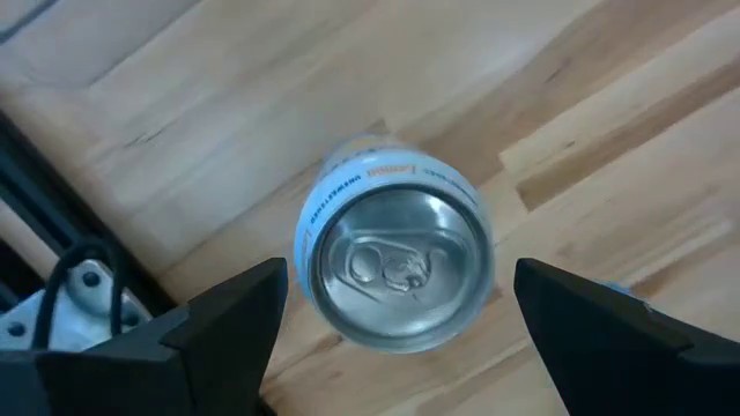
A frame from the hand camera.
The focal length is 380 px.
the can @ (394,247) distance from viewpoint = 4 inches
